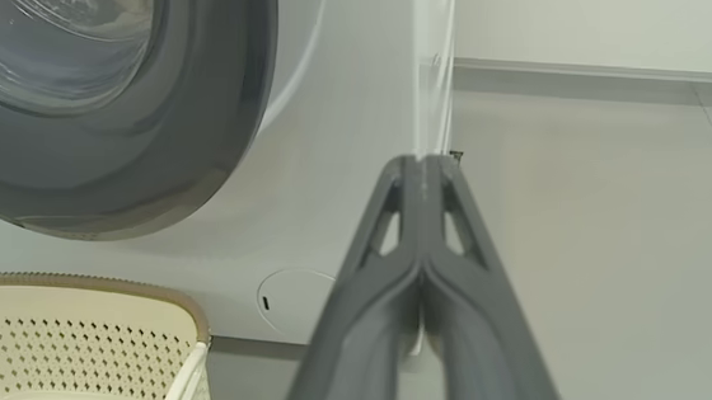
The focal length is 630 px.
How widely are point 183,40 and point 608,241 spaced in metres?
0.630

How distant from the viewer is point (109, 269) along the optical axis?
0.636m

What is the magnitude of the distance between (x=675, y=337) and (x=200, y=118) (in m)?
0.565

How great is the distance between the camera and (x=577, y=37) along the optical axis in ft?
3.451

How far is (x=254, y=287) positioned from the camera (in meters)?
0.617

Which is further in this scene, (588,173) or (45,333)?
(588,173)

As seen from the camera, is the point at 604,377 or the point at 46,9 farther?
the point at 604,377

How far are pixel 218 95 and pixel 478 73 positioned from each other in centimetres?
94.2

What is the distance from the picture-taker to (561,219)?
864mm

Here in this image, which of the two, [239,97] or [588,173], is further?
[588,173]

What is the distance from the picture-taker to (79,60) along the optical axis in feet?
1.728

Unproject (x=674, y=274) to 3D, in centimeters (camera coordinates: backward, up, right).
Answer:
(-75.7, -9.4, 39.9)

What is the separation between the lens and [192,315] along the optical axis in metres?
0.542

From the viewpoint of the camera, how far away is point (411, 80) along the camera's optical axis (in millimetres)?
460

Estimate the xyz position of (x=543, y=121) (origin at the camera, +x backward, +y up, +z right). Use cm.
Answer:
(-110.4, 14.4, 34.0)

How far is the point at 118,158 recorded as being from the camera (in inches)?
19.22

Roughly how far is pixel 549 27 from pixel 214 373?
0.785 m

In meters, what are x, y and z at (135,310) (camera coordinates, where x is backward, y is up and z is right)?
(-0.579, -0.099, -0.199)

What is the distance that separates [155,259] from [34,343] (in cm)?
14.0

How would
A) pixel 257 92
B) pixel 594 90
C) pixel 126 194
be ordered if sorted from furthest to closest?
pixel 594 90, pixel 126 194, pixel 257 92

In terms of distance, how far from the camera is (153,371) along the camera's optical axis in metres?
0.611

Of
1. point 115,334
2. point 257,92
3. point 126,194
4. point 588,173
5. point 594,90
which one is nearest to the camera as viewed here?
point 257,92

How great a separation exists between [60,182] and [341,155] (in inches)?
8.86
